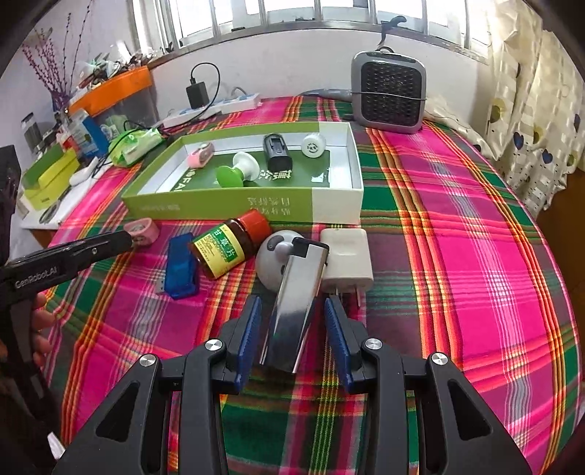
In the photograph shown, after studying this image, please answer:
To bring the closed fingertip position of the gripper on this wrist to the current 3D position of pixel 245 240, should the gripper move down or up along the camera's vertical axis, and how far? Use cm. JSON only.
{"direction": "up", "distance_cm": 4.0}

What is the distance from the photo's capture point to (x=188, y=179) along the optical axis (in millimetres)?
249

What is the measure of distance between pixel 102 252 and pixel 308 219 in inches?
6.52

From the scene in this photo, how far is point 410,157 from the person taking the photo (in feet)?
0.802

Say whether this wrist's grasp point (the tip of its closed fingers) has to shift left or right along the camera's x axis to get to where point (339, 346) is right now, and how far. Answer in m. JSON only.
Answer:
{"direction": "right", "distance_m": 0.018}

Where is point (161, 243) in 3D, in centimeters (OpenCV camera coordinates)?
(-12.1, -0.2, 18.7)

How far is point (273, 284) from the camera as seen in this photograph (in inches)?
5.48

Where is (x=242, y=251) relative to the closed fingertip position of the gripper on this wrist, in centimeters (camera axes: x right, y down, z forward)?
(-3.3, -3.2, 2.0)

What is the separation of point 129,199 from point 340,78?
0.545 m

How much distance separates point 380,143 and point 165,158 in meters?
0.292

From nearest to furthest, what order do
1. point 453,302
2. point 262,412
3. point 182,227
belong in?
point 262,412
point 453,302
point 182,227

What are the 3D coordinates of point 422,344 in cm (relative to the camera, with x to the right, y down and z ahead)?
(8.0, 6.0, 11.0)

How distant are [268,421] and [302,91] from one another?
0.640 meters

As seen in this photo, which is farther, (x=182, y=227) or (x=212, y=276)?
(x=182, y=227)

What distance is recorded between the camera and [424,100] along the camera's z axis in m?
0.243

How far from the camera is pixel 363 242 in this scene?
141 millimetres

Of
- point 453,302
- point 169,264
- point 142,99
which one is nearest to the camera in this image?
point 453,302

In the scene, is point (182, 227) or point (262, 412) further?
point (182, 227)

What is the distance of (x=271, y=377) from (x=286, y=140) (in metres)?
0.262

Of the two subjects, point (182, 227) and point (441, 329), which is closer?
point (441, 329)

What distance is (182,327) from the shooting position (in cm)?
13.3

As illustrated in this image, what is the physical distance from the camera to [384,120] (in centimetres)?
28.2

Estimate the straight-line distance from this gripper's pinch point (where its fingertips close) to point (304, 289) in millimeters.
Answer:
17

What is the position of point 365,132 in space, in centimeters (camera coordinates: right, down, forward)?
(11.2, -16.9, 29.5)

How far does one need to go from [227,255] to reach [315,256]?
0.187 feet

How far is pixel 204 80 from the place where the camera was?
483mm

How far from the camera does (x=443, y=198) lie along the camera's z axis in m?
0.189
